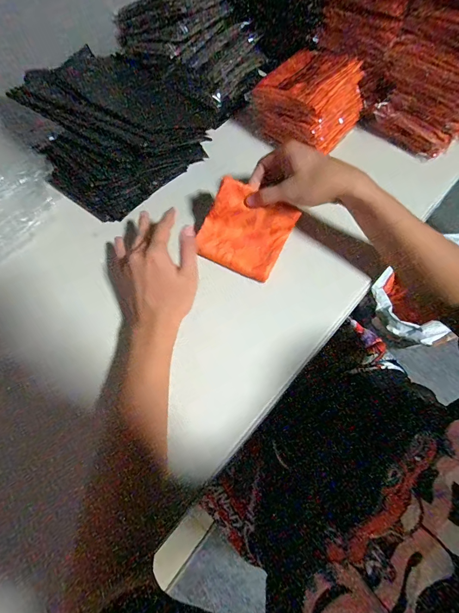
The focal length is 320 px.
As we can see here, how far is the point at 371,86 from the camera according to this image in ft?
1.71

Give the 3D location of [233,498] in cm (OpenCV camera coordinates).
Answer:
(0.6, 30.3, 51.2)

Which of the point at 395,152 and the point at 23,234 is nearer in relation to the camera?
the point at 23,234

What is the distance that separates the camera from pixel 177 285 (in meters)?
0.38

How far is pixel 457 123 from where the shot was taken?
0.49 metres

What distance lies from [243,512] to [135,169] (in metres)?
0.55

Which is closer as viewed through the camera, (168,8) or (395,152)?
(168,8)

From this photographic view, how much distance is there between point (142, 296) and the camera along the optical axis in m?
0.38

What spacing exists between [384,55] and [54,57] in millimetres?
532

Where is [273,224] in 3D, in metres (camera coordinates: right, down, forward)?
(0.062, -0.116, 0.455)

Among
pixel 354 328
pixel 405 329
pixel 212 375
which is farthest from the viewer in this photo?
pixel 405 329

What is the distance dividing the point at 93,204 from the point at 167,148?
0.472 ft

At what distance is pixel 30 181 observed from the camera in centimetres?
45.9

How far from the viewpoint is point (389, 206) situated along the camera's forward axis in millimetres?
377

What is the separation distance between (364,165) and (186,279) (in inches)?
17.60

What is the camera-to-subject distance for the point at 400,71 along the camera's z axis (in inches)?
18.96

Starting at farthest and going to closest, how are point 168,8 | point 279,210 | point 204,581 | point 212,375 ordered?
point 204,581
point 168,8
point 279,210
point 212,375

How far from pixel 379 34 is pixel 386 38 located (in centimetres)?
1.3

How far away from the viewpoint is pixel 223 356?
42.9 cm

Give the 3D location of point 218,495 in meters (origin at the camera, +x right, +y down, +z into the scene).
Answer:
(-0.017, 0.305, 0.523)

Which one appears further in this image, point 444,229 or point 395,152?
point 444,229

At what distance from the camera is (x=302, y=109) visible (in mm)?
480

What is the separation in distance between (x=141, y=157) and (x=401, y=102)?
16.28 inches
